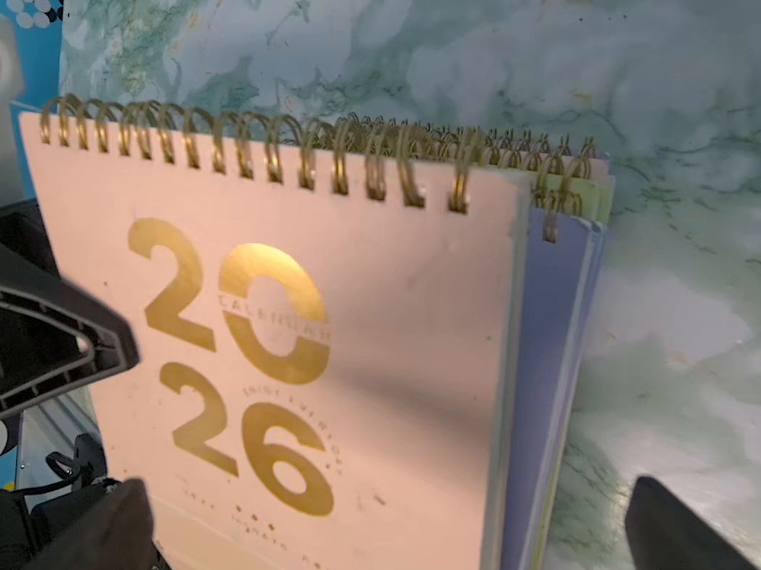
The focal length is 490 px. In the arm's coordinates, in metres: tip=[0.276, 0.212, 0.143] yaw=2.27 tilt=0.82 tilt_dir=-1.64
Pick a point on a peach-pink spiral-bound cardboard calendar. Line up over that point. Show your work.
Peach-pink spiral-bound cardboard calendar: pixel (306, 417)
Going straight down, the gripper lands at: (423, 477)
Offset right in the image ≈ -0.030 m
Offset up in the image ≈ 0.007 m
Image right, in the arm's axes = (cos(yaw), sin(yaw)) = (cos(2.27), sin(2.27)) = (-0.644, 0.765)
Image up, in the arm's axes = (-sin(yaw), cos(yaw)) = (-0.765, -0.644)
Move = offset right × image right + offset up × image up = -0.030 × (-0.644, 0.765) + 0.007 × (-0.765, -0.644) = (0.014, -0.027) m
Goal = tip + move = (0.276, 0.212) + (0.014, -0.027) = (0.290, 0.185) m
Distance to move = √(0.014² + (-0.027)²) = 0.030 m
Lined up before the move (within 0.02 m)? 0.030 ≥ 0.02, so no
